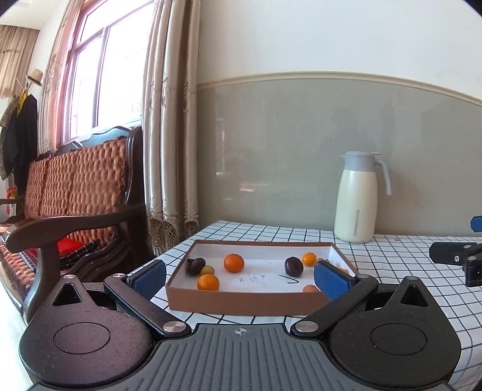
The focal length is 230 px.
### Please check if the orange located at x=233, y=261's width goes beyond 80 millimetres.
No.

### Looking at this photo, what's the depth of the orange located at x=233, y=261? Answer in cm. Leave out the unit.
46.0

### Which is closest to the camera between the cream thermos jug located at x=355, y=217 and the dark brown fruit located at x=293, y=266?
dark brown fruit

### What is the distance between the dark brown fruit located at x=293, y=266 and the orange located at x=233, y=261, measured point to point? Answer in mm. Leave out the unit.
124

